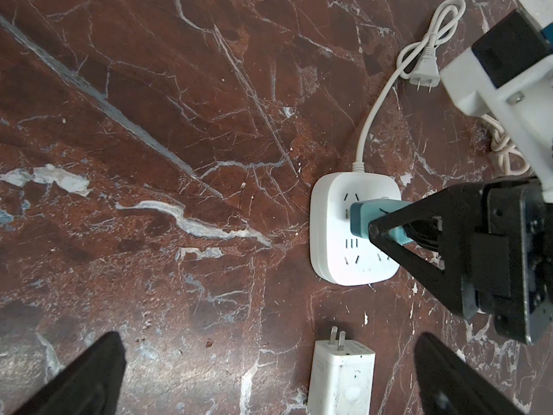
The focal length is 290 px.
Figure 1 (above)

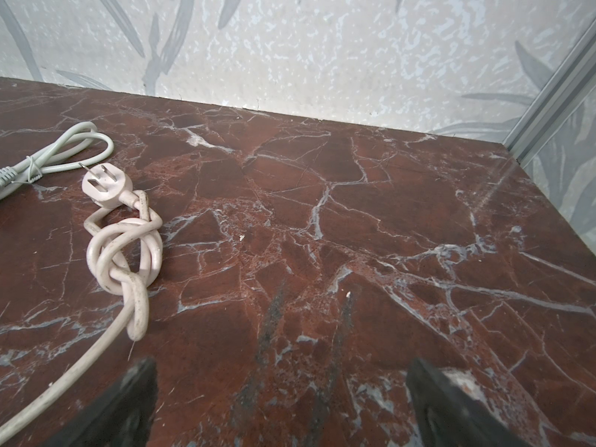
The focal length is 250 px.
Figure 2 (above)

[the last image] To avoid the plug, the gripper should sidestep right.
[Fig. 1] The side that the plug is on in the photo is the right.
